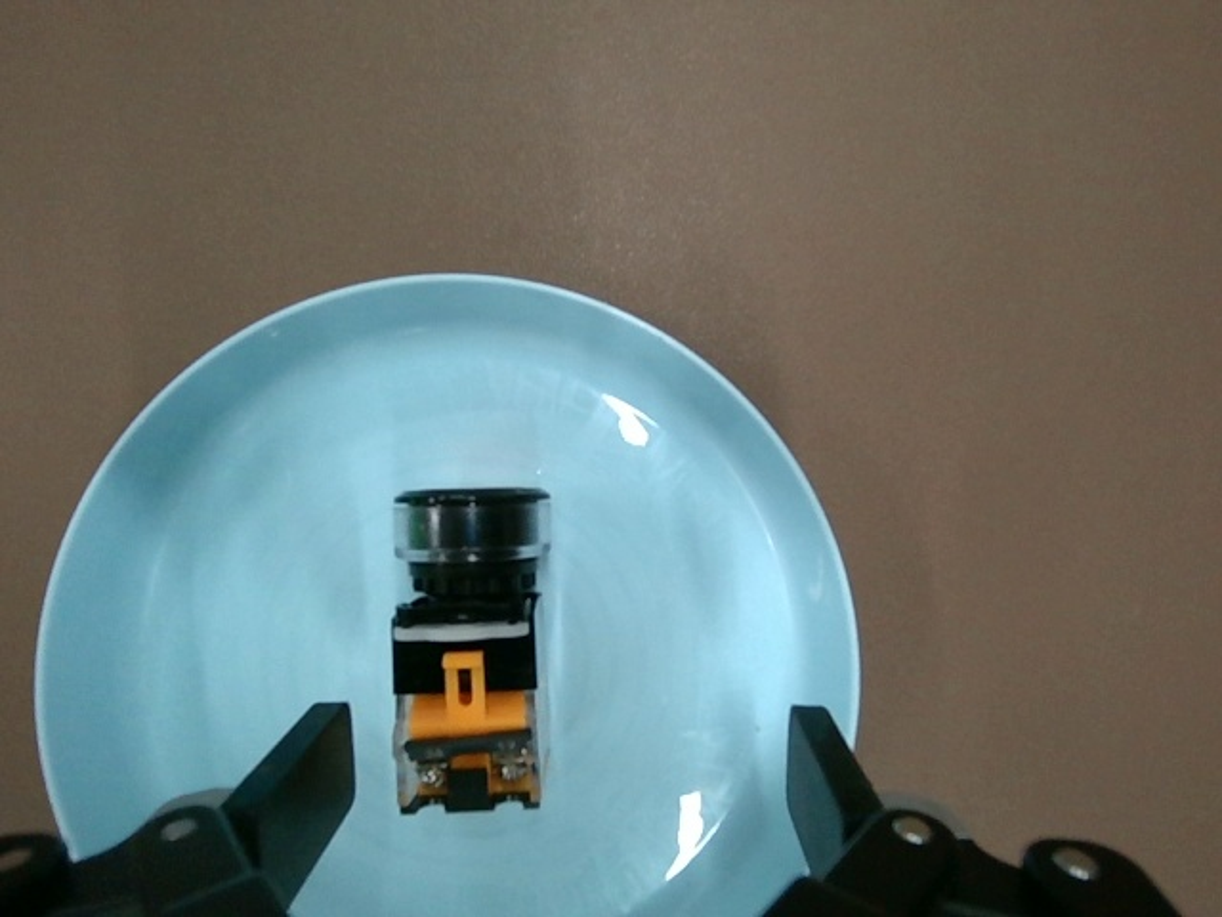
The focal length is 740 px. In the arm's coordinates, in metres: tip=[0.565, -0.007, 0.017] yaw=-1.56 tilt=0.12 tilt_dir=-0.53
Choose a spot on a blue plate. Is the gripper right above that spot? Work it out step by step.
Blue plate: at (226, 587)
Going straight down, the gripper lands at: (570, 718)
Offset right in the picture ≈ -0.084 m
Offset up in the picture ≈ 0.034 m
Picture right, in the arm's axes = (cos(yaw), sin(yaw)) = (cos(-1.56), sin(-1.56)) = (0.011, -1.000)
Picture up, in the arm's axes = (-sin(yaw), cos(yaw)) = (1.000, 0.011)
Move = offset right * picture right + offset up * picture up = -0.084 * (0.011, -1.000) + 0.034 * (1.000, 0.011) = (0.033, 0.084) m
Goal = tip + move = (0.565, -0.007) + (0.033, 0.084) = (0.598, 0.077) m
Distance to move = sqrt(0.033^2 + 0.084^2) = 0.090 m
Lined up (within 0.02 m)? 0.090 >= 0.02, so no
